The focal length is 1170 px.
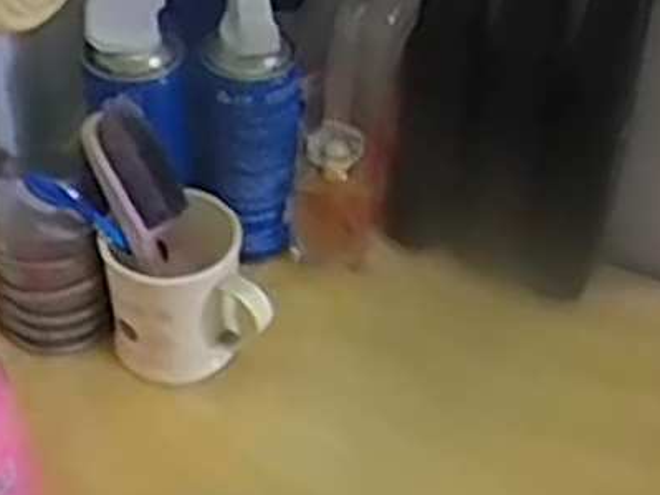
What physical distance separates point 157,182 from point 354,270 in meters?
0.181

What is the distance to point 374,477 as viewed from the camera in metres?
0.695

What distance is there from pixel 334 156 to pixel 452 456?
0.656 feet

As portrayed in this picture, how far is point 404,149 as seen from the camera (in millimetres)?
813

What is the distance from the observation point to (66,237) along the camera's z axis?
2.319ft

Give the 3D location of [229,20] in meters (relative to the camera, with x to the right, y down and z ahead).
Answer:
(-0.061, -0.136, 0.697)

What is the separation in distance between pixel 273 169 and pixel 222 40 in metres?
0.099

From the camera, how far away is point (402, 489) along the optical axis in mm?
690

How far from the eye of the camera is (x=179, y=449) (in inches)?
27.57

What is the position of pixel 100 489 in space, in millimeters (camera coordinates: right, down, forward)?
(-131, 138, 681)

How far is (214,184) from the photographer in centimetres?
76.8

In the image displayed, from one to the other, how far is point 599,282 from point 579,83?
6.41 inches

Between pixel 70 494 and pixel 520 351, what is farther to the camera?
pixel 520 351

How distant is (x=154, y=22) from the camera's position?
0.706m

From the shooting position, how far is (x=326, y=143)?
2.440ft

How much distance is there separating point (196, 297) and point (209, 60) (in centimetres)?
14.7

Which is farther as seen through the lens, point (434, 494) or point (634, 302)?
point (634, 302)

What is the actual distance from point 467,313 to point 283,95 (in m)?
0.191

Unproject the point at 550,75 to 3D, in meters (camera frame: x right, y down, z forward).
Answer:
(0.141, -0.110, 0.740)

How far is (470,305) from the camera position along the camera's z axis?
78.9cm
